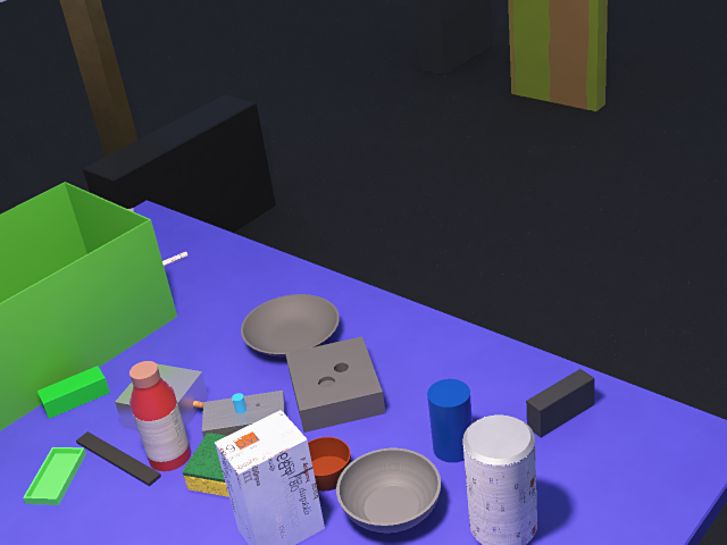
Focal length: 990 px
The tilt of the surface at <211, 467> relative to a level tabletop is 0°.
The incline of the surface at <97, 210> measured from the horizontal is 90°.
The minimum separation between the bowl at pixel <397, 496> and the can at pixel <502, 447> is 3.0 centimetres.
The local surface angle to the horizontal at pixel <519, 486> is 90°.
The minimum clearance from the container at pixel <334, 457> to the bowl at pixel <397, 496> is 0.9 centimetres.
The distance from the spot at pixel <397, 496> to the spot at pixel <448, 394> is 11.8 centimetres.
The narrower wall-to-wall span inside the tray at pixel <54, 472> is 3.5 centimetres.
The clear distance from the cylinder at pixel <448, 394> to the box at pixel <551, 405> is 6.3 centimetres.
